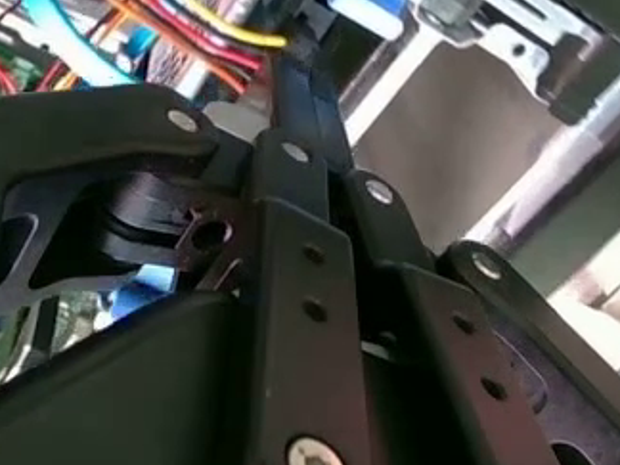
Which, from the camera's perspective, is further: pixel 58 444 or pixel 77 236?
pixel 77 236

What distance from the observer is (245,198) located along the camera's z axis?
0.112 meters

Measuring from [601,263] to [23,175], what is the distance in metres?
0.406

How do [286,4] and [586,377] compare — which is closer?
[586,377]

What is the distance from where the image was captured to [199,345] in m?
0.082

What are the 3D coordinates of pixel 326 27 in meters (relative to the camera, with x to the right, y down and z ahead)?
(0.004, -0.047, 0.170)

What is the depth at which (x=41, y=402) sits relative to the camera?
0.216 ft

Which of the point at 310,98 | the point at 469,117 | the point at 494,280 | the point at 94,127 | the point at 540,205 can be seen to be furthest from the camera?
the point at 469,117

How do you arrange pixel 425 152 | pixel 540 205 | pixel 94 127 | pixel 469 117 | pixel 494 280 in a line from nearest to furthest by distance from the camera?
pixel 94 127
pixel 494 280
pixel 540 205
pixel 469 117
pixel 425 152

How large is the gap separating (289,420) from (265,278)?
2.0 centimetres

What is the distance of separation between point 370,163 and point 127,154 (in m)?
0.208

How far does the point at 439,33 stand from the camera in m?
0.169

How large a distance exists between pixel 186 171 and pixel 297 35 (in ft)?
0.224

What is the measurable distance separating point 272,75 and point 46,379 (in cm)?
9.5

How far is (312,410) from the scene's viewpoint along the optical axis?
72 millimetres

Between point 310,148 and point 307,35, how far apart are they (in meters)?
0.047

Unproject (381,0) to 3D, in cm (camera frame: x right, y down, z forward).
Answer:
(1.5, -4.9, 15.8)

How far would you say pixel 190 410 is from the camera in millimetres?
74

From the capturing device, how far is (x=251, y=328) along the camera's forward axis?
0.261ft

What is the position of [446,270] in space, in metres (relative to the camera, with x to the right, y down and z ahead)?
(0.021, 0.006, 0.122)

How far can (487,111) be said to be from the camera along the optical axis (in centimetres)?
23.1

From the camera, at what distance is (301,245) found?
9.4cm

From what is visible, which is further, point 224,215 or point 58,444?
point 224,215
